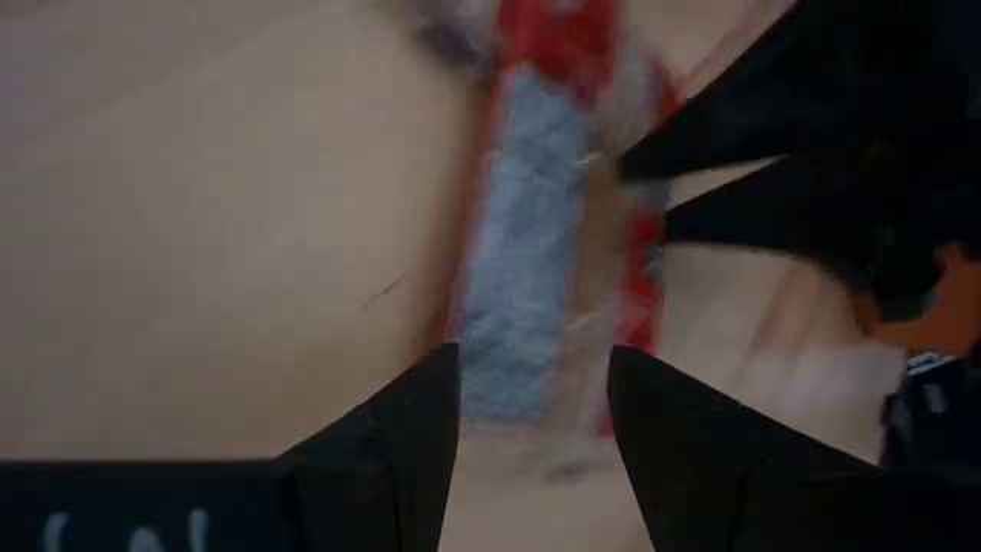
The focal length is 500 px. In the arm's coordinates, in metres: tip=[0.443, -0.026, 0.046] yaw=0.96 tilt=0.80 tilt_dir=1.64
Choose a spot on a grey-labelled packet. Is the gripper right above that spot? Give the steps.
Grey-labelled packet: pixel (518, 292)
Where the gripper would land: (427, 361)
Gap right in the picture ≈ 0.022 m
Gap up in the picture ≈ 0.020 m
Picture right, in the arm's axes = (cos(yaw), sin(yaw)) = (cos(0.96), sin(0.96)) = (0.574, 0.819)
Picture up, in the arm's axes = (-sin(yaw), cos(yaw)) = (-0.819, 0.574)
Move = gap right * picture right + gap up * picture up = 0.022 * (0.574, 0.819) + 0.020 * (-0.819, 0.574) = (-0.004, 0.029) m
New position = tip + move = (0.443, -0.026) + (-0.004, 0.029) = (0.439, 0.003) m
Distance to move = sqrt((-0.004)^2 + 0.029^2) = 0.029 m
Lined up (within 0.02 m)? 0.029 >= 0.02, so no
